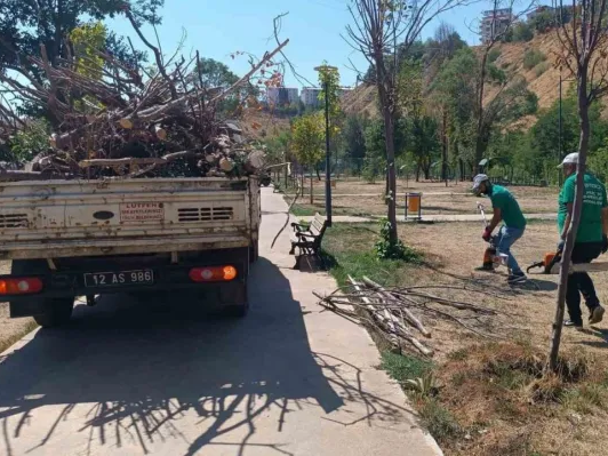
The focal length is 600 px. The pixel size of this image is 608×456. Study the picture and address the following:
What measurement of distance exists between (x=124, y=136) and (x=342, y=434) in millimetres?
4032

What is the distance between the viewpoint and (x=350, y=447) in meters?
3.66

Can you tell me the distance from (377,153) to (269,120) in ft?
128

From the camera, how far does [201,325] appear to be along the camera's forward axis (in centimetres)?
660

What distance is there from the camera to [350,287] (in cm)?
788

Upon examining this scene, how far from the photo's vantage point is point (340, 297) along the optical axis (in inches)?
290

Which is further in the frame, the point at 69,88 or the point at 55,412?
the point at 69,88

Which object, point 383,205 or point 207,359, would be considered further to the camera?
point 383,205

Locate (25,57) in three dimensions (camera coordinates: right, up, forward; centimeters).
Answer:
(-362, 222, 803)

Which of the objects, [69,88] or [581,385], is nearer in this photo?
[581,385]

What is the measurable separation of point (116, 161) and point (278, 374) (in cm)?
253

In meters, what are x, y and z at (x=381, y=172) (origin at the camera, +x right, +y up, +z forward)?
(6.55, 4.74, 50.50)

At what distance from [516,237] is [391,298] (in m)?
2.52

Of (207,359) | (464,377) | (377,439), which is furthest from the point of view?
(207,359)

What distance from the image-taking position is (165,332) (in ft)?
21.0

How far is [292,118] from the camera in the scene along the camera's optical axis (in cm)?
3089

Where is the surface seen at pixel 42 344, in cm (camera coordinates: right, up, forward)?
(-260, -116, 613)

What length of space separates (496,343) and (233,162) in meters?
3.04

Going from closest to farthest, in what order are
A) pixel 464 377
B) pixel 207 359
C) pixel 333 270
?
pixel 464 377 → pixel 207 359 → pixel 333 270

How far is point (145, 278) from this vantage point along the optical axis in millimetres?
5633

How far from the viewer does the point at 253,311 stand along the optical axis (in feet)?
23.5

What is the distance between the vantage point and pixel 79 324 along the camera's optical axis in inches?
271

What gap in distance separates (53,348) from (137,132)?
2312 mm
